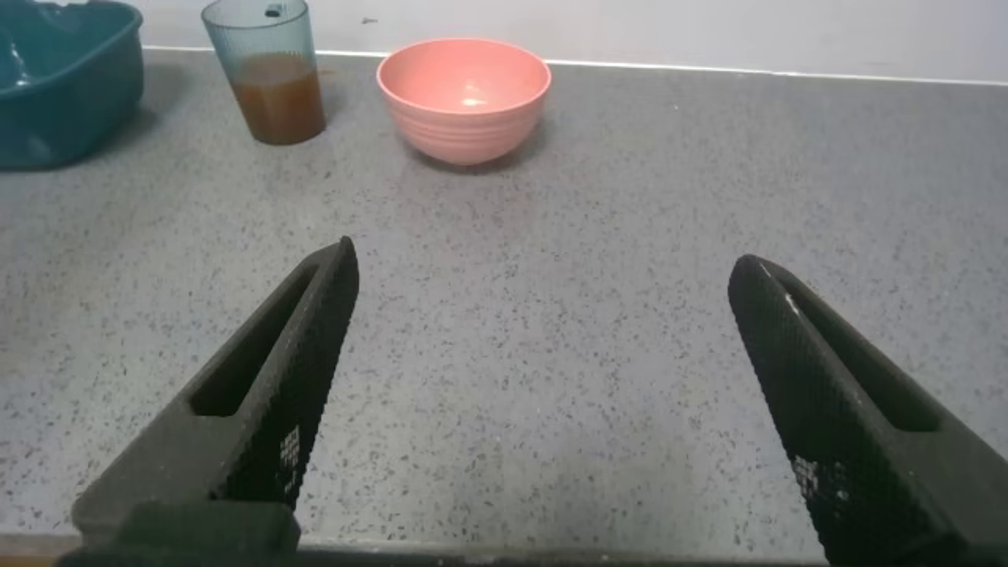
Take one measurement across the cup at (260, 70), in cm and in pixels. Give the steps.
Actual size ≈ 7.4 cm
Opposite edges: (226, 76), (315, 62)
Apparent size = √((315 - 226)² + (76 - 62)²) = 90 px
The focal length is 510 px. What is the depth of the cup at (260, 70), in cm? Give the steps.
Depth = focal length · actual size / apparent size = 510 · 7.4 / 90 = 41.9 cm
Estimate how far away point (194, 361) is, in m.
0.311
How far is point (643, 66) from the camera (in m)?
0.629
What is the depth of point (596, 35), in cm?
60.5
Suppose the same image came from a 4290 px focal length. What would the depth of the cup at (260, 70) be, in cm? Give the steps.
Depth = focal length · actual size / apparent size = 4290 · 7.4 / 90 = 352.7 cm
